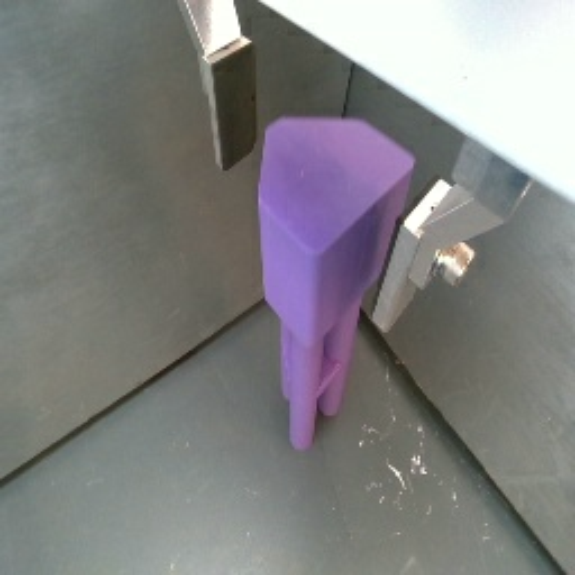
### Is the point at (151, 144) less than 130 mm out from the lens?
no

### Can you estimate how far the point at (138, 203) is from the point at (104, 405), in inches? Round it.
4 in

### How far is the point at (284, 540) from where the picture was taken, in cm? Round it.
20 cm

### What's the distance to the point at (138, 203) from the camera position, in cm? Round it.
23 cm

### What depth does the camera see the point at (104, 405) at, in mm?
233 mm

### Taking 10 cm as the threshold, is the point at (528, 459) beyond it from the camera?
yes

